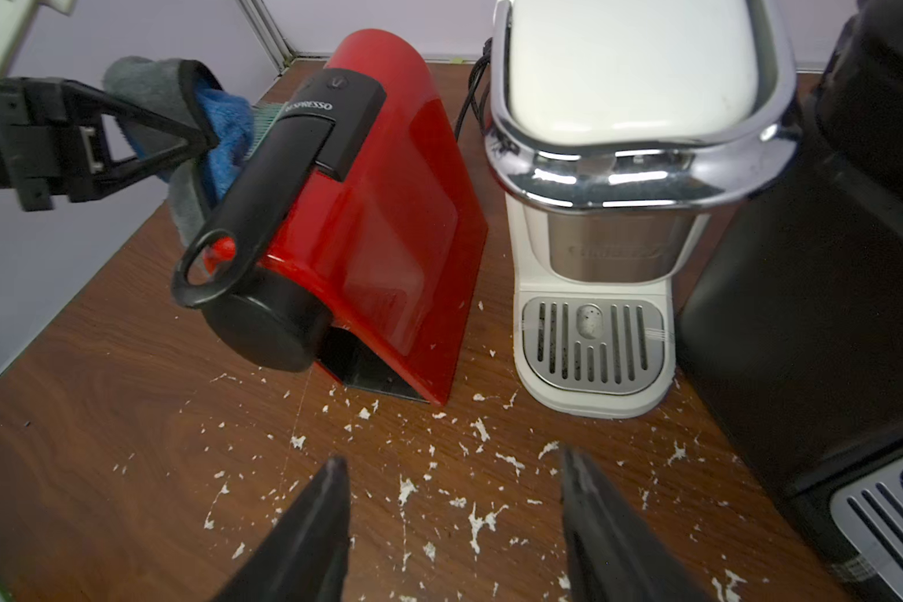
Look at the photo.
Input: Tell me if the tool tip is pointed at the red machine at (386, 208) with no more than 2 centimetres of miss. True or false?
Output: false
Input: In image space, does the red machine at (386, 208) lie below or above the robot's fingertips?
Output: In the camera image, the red machine at (386, 208) is above the robot's fingertips.
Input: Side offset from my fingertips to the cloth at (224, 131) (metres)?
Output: 0.169 metres to the left, approximately.
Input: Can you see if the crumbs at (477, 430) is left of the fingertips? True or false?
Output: false
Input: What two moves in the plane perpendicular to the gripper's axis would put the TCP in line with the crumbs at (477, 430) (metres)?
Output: Shift 0.028 metres to the right and 0.162 metres down.
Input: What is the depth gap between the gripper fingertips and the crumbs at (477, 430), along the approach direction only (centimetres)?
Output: Around 15.4 centimetres to go.
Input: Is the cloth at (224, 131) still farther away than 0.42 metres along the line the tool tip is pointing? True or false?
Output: false
